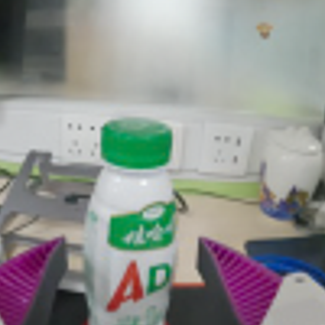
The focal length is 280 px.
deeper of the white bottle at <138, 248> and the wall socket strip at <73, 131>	the wall socket strip
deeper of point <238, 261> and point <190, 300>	point <190, 300>
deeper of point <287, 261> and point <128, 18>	point <128, 18>
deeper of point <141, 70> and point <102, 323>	point <141, 70>
